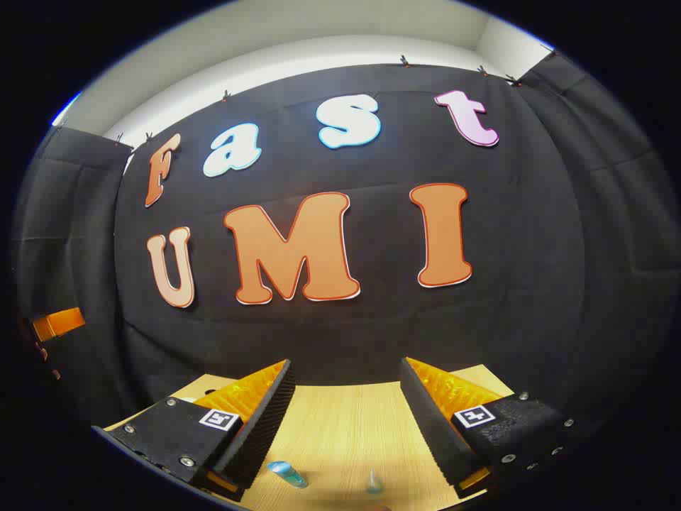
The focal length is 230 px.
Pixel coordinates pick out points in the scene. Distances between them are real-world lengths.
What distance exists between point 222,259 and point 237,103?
25.23 inches

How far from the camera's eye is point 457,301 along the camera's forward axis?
1.731ft

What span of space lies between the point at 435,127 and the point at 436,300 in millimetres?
551

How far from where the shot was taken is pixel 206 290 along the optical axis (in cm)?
58.4

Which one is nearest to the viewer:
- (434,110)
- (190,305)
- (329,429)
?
(329,429)

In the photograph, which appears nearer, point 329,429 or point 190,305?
point 329,429

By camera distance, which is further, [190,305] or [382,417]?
[190,305]

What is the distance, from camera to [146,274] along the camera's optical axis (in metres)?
0.584

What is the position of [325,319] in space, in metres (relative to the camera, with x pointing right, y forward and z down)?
(-0.039, 0.560, 0.186)

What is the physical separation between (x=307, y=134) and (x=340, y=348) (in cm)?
68.0

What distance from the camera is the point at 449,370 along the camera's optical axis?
1.793 feet

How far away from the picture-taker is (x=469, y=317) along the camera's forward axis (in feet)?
1.728

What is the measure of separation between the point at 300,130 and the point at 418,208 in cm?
41.2

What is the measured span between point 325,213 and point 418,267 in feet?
0.891

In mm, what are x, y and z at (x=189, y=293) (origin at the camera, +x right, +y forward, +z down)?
(-469, 585, 130)

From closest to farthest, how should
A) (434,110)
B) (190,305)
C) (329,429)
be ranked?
(329,429) < (434,110) < (190,305)

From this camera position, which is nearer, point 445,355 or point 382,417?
point 382,417

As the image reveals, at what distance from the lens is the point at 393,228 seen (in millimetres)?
532

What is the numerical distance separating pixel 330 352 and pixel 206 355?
0.439 metres

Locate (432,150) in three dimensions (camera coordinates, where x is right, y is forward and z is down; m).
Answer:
(0.248, 0.518, -0.325)

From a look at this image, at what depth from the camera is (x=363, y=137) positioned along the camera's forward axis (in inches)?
21.18

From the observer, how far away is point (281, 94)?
565 mm

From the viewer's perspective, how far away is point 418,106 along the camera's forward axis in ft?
1.698
